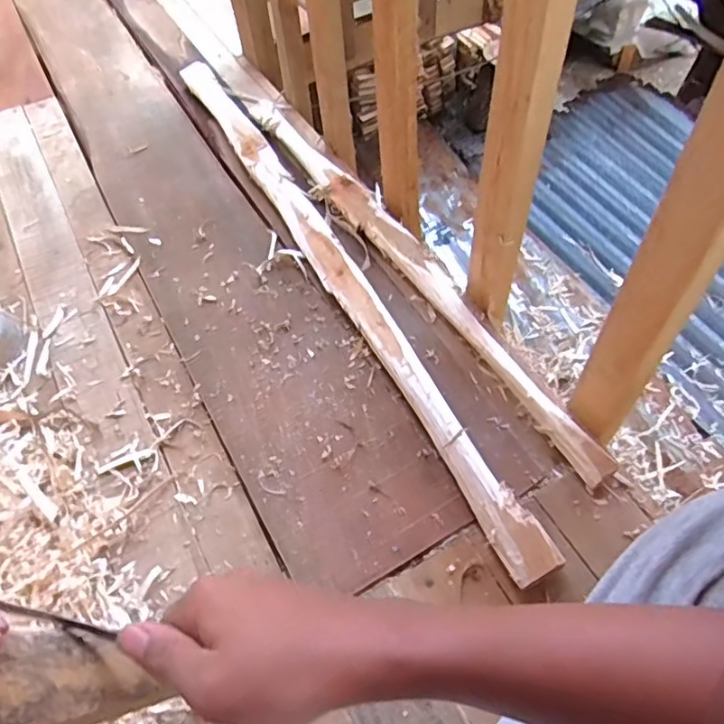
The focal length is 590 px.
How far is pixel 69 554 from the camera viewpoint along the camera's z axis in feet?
1.888

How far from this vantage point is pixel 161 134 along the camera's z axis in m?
1.001

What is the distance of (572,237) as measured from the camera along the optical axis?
4.665ft

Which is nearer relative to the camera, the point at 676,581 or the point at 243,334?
the point at 676,581

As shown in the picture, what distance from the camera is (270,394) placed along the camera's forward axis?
2.244 feet

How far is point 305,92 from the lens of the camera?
0.995 m

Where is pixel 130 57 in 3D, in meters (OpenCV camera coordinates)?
(-0.463, -0.608, 1.169)

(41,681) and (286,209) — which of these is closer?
(41,681)

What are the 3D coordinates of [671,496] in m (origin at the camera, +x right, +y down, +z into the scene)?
(0.578, 0.251, 1.108)

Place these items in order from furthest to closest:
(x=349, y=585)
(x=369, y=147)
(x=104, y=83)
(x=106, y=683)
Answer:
(x=104, y=83)
(x=369, y=147)
(x=349, y=585)
(x=106, y=683)

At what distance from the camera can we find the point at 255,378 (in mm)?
697

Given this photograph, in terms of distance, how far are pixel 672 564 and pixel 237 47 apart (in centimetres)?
116.5

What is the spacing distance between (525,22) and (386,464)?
0.426m

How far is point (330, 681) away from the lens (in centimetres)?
26.4

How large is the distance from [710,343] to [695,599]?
112.0 cm

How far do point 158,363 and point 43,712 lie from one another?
521mm

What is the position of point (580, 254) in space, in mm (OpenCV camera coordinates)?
(518, -256, 1406)

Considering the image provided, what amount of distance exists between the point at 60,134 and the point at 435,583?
0.972m

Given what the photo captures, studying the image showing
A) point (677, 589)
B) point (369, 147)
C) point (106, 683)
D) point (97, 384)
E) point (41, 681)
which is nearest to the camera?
point (41, 681)

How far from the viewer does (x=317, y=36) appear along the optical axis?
845 mm

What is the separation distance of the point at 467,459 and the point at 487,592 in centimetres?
12.7

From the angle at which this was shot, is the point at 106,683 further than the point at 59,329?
No

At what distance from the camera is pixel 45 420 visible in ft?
2.236
